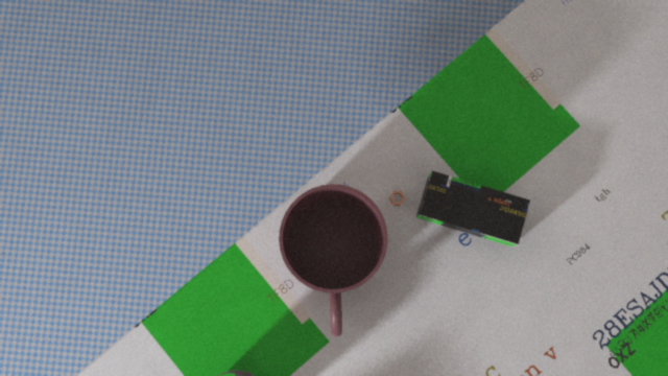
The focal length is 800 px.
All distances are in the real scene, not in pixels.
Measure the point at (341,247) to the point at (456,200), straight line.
Roughly 113 mm
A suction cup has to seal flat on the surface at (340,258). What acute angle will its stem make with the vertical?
Roughly 0°
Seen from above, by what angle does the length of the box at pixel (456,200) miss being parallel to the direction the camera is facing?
Roughly 73°
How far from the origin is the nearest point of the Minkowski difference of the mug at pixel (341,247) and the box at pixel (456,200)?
Roughly 36 mm
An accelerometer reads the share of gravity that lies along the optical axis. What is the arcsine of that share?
Roughly 83°
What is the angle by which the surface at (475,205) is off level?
Roughly 0°
